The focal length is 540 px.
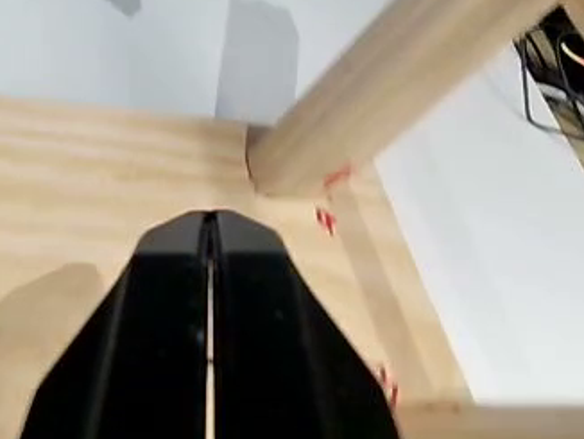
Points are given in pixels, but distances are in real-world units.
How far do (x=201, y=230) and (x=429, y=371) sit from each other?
0.452 feet

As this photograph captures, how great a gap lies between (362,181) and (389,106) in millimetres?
63

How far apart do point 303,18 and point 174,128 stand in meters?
0.150

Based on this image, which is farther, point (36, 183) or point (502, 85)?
point (502, 85)

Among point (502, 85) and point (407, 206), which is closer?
point (407, 206)

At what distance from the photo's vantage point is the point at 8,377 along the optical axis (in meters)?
0.117

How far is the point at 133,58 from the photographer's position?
20.5cm

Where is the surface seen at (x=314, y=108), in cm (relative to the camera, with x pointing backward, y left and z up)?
(-17.2, -0.7, 3.5)

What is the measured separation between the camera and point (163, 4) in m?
0.231

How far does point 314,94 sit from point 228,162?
0.126 ft

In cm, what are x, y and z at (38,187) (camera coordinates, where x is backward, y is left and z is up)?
(-13.9, 6.9, 0.9)

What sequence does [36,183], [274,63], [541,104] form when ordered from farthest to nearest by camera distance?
1. [541,104]
2. [274,63]
3. [36,183]

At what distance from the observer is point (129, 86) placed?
0.197m

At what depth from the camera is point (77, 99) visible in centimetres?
18.0

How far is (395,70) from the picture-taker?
0.503ft

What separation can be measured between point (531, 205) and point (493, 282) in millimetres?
90

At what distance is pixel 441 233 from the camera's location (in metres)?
0.284

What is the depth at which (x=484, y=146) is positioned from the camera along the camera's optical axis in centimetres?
35.9

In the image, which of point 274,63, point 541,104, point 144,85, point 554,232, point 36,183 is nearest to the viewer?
point 36,183

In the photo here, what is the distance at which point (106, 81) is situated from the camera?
0.628 ft

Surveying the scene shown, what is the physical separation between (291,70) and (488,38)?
0.431 ft

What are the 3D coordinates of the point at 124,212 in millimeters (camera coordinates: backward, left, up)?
(-152, 48, 2)

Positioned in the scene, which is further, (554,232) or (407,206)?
(554,232)
